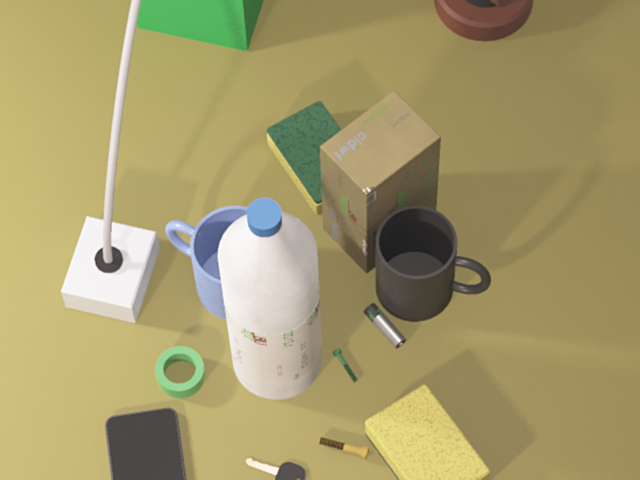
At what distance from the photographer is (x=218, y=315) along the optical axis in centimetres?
213.4

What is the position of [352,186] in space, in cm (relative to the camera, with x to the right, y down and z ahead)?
(3.0, -5.0, 202.0)

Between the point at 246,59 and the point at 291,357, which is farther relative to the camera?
the point at 246,59

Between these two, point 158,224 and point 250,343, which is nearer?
point 250,343

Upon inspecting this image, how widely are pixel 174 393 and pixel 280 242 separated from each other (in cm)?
29.3

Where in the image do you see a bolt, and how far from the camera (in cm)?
[345,447], 206.4 cm

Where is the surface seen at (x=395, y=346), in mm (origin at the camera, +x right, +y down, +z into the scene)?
(74, 104, 2110)

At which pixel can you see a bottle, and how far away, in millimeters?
[272, 301], 1895 millimeters

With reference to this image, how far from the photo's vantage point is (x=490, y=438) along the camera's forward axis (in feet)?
6.81

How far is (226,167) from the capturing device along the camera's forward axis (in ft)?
7.26

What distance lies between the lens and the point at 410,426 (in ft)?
6.72

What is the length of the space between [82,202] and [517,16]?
1.609 ft

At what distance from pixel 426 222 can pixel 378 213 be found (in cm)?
6.4

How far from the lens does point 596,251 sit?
7.094ft

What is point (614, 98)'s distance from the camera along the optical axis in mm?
2240

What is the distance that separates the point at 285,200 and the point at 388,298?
6.52 inches

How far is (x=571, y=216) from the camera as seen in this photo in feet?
7.15

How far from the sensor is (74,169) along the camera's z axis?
87.22 inches

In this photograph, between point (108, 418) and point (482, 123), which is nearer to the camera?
point (108, 418)
